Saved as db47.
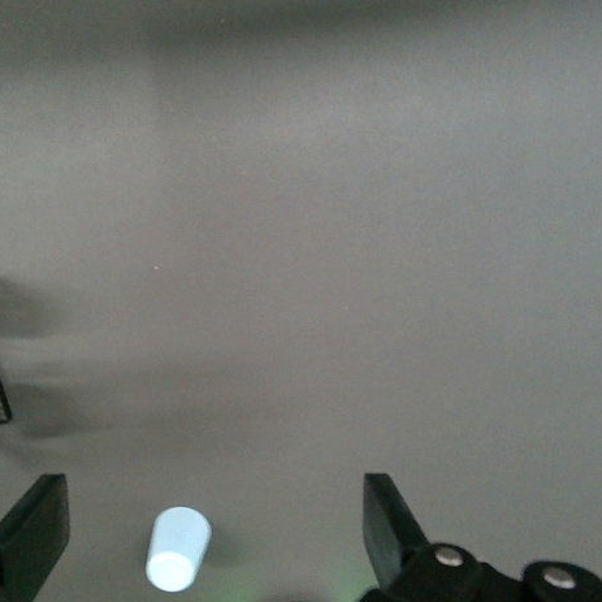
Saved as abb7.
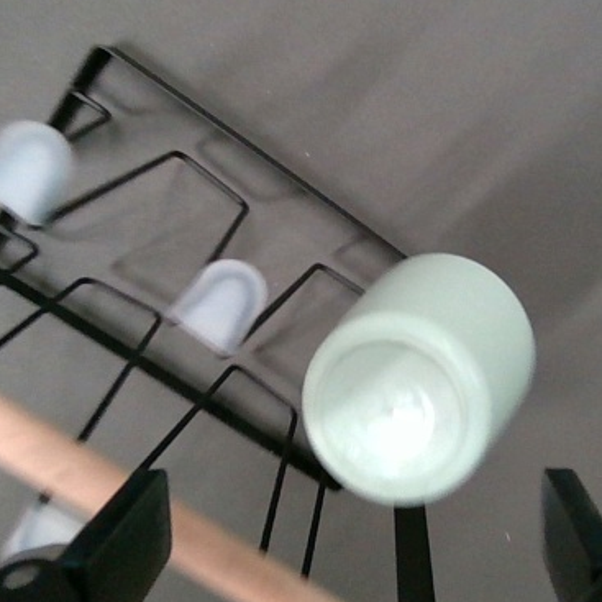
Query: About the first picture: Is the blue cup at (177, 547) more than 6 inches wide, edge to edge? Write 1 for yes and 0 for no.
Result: 0
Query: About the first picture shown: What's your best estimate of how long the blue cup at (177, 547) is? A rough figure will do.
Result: 4 inches
